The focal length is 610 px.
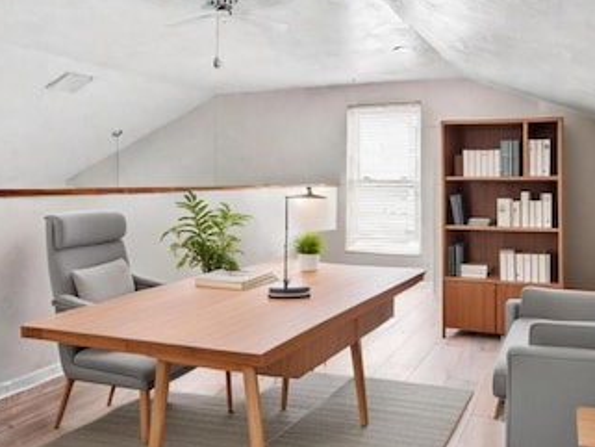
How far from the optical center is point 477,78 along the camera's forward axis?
17.9 feet

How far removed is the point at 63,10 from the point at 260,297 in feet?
9.08

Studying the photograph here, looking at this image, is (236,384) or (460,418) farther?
(236,384)

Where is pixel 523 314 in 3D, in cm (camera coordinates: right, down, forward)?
(139, 56, 362)

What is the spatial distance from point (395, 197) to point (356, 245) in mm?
711

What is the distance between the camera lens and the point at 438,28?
11.7ft

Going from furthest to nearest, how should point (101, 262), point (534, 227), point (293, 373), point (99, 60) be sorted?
point (99, 60)
point (534, 227)
point (101, 262)
point (293, 373)

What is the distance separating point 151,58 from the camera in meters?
5.76

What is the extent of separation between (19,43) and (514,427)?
187 inches

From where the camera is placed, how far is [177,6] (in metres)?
4.21

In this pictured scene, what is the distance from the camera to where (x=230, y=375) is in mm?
3570

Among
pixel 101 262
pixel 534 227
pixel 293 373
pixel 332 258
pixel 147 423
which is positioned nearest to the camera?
pixel 293 373

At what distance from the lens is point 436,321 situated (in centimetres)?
537

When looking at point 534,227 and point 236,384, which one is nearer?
point 236,384

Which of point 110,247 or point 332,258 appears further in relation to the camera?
point 332,258

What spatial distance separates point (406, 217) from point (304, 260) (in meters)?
3.43

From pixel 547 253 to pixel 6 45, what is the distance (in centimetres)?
477

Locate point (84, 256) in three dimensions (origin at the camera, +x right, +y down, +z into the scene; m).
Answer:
(-1.14, 0.18, 3.38)

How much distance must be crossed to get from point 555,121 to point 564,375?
3034 millimetres

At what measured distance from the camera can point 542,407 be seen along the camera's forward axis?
2.30 m

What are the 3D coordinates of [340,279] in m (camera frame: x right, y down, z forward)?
(0.23, 0.29, 3.20)

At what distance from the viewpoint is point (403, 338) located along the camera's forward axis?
15.9 ft

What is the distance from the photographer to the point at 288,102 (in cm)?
720
